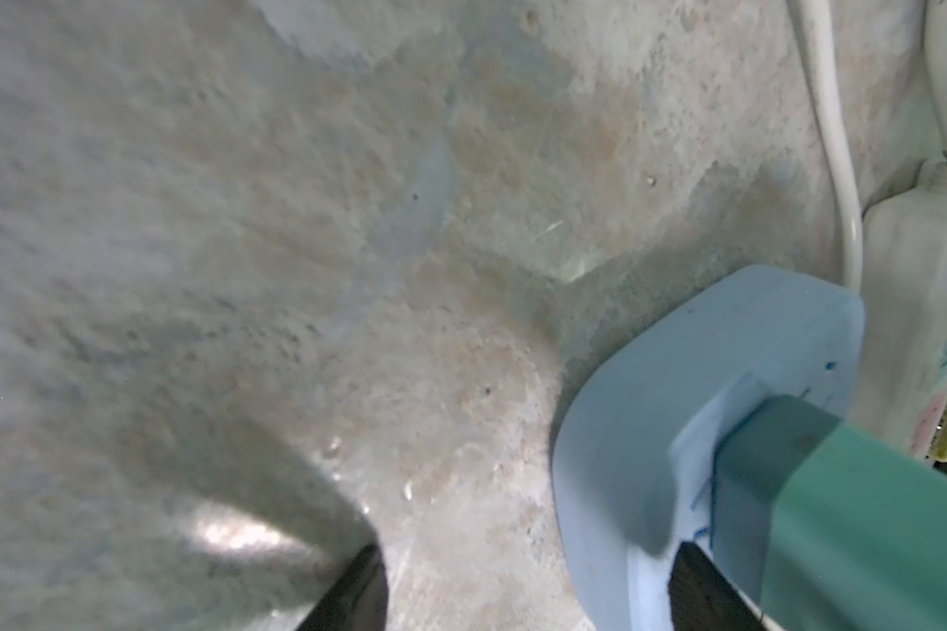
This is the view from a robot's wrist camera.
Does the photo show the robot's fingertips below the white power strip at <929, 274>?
Yes.

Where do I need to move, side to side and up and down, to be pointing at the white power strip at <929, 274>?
5.6 inches right and 0.8 inches up.

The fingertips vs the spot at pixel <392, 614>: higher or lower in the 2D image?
The fingertips are higher in the 2D image.

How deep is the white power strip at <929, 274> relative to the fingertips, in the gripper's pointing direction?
I'd say 3.4 inches.

